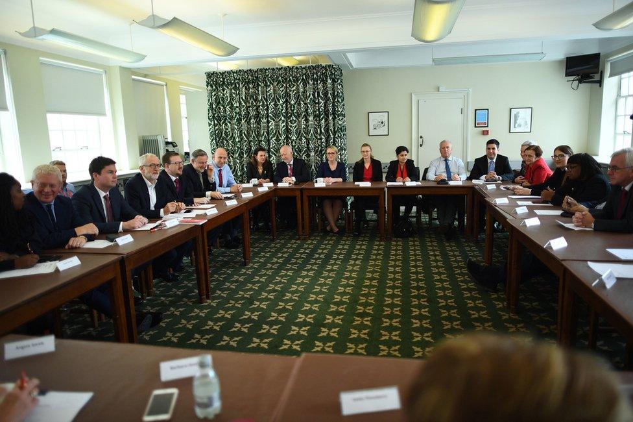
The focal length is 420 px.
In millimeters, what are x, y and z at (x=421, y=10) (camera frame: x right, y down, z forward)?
(1026, -1959, 4145)

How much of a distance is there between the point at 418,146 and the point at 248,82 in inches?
145

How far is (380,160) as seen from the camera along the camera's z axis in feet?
29.3

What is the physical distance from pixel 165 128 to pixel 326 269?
5501 millimetres

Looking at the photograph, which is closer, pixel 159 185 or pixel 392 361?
pixel 392 361

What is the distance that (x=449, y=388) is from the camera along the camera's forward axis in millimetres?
575

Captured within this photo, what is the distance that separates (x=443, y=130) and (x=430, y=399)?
871cm

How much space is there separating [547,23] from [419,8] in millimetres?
2416

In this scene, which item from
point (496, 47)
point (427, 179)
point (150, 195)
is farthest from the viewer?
point (496, 47)

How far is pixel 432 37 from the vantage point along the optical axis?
193 inches

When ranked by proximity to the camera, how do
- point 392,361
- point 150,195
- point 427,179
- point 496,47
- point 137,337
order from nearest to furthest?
point 392,361, point 137,337, point 150,195, point 427,179, point 496,47

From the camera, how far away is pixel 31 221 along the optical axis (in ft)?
9.03

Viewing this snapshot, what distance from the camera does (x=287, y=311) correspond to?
347 cm

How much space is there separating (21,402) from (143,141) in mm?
7148

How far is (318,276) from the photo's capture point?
14.3 ft

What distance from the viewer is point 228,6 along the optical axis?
5219 mm

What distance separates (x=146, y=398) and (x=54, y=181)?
2.25m

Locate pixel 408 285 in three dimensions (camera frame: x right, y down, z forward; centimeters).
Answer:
(87, 70, 400)

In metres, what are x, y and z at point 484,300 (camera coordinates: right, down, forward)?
(1.41, 0.76, 3.57)

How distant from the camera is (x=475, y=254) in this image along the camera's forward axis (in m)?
4.96

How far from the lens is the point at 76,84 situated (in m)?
6.22

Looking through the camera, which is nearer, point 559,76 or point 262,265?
point 262,265

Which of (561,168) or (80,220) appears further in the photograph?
(561,168)
